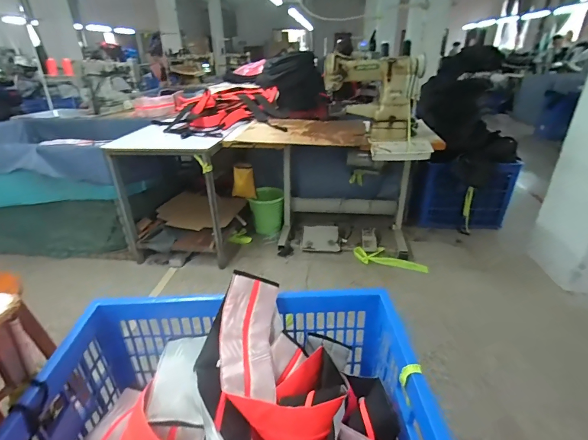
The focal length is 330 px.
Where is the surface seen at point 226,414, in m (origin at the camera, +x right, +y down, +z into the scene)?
(-0.126, 0.363, 0.612)

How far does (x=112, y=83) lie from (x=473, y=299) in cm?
280.6

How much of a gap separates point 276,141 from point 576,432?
1.582m

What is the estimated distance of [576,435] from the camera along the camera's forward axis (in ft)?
3.519

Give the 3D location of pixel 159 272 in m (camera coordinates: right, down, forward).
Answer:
(-0.737, 0.288, 1.799)

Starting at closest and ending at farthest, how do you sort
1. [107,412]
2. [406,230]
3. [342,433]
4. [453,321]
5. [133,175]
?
1. [342,433]
2. [107,412]
3. [453,321]
4. [133,175]
5. [406,230]

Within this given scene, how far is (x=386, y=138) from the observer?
1.633 meters

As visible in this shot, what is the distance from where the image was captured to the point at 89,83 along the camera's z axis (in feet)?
7.840

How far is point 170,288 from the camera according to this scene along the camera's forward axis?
166.4 centimetres

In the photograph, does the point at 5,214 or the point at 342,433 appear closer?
the point at 342,433

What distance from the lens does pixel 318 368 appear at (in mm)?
793

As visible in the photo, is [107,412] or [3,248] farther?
[3,248]

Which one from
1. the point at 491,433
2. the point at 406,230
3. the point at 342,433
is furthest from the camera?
the point at 406,230

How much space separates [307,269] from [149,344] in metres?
1.029

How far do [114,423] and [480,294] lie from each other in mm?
1708

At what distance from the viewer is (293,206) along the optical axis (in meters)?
2.144

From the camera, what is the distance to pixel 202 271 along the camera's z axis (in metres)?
1.821

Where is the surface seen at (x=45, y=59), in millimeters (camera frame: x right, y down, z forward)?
(-1593, -1032, 2106)

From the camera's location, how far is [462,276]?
5.802ft

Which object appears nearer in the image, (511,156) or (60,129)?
(511,156)

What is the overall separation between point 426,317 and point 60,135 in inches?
101.45

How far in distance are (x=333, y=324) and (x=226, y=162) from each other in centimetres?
168.5

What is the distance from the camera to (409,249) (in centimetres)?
194.8
